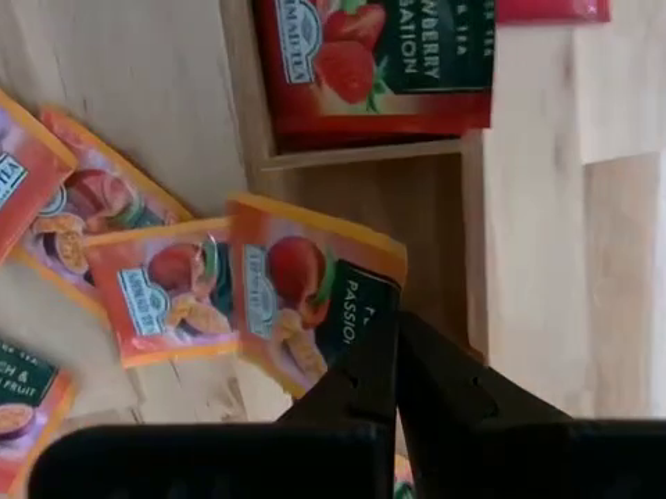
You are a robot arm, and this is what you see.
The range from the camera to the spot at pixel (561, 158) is 7.8 inches.
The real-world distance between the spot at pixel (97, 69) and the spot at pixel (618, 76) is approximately 8.6 inches.
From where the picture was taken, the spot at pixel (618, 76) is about 7.5 inches away.
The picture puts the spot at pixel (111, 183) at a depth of 7.4 inches.
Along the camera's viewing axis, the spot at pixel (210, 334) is 8.2 inches out.
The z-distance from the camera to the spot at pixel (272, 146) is 6.4 inches.
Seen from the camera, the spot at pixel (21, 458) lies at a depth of 8.6 inches.
